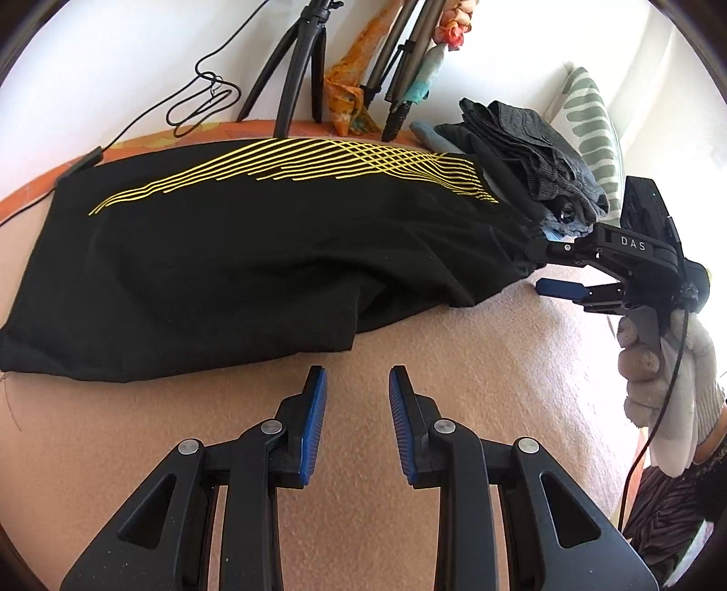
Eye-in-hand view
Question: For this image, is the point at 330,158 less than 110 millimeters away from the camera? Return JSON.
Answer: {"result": false}

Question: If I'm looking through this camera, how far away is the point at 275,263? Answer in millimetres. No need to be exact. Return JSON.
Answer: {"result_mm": 149}

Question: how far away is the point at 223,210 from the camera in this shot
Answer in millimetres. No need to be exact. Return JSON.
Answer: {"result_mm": 166}

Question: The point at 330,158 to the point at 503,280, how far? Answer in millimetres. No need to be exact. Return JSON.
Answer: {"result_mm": 187}

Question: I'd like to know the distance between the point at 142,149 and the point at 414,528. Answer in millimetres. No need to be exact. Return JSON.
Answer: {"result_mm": 387}

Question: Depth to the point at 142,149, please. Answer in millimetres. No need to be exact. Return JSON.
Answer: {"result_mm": 202}

